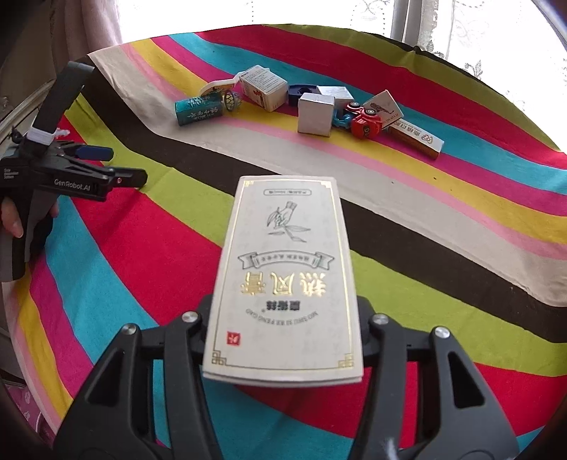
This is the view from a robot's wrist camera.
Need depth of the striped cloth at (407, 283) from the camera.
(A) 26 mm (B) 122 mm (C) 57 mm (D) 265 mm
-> B
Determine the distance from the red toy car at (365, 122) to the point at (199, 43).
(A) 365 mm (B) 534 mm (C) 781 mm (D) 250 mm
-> A
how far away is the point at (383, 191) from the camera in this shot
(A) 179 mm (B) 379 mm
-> A
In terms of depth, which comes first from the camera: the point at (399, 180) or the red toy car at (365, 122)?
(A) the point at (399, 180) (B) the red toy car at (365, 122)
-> A
